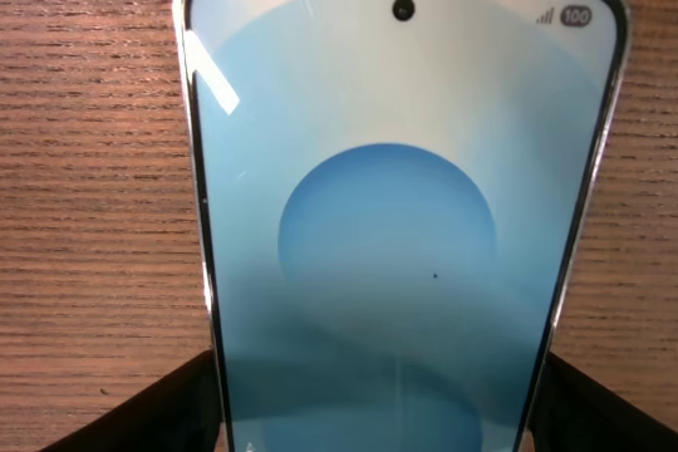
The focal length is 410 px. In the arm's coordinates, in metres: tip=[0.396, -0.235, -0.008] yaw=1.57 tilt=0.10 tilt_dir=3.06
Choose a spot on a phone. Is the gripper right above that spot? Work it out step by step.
Phone: at (398, 118)
Going straight down, the gripper lands at: (374, 371)
Error right in the image: about 0.004 m
Error up in the image: about 0.057 m
Image right, in the arm's axes = (cos(yaw), sin(yaw)) = (cos(1.57), sin(1.57)) = (0.001, 1.000)
Image up, in the arm's axes = (-sin(yaw), cos(yaw)) = (-1.000, 0.001)
Move = error right * image right + error up * image up = 0.004 * (0.001, 1.000) + 0.057 * (-1.000, 0.001) = (-0.057, 0.004) m
New position = tip + move = (0.396, -0.235) + (-0.057, 0.004) = (0.339, -0.231) m
Length of the move = sqrt((-0.057)^2 + 0.004^2) = 0.057 m
Lined up (within 0.02 m)? 0.057 >= 0.02, so no
